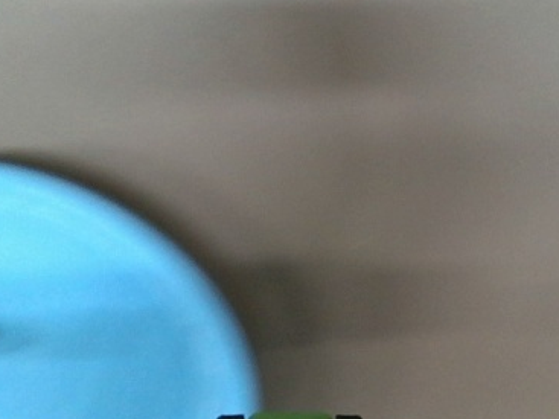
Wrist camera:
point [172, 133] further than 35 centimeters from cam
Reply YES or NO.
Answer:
NO.
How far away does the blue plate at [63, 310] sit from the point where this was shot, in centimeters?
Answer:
24.1 centimeters.
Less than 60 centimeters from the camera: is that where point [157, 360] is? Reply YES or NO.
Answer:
YES.
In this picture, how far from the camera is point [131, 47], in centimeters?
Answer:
Maybe 20.5 centimeters.
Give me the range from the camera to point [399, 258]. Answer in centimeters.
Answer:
The depth is 22.8 centimeters.
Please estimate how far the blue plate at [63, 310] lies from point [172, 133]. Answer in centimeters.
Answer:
Somewhere around 8.7 centimeters.
